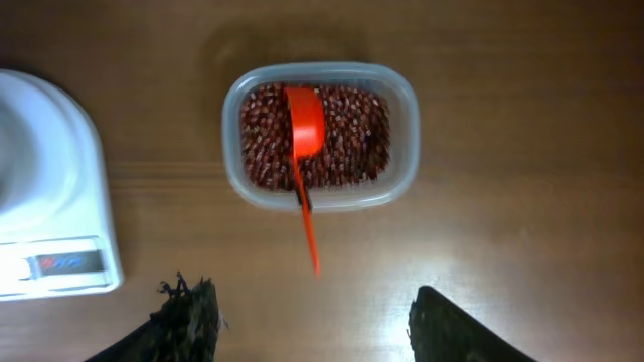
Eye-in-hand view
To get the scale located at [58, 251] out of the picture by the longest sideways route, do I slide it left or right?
right
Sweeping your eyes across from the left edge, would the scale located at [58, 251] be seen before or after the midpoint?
before
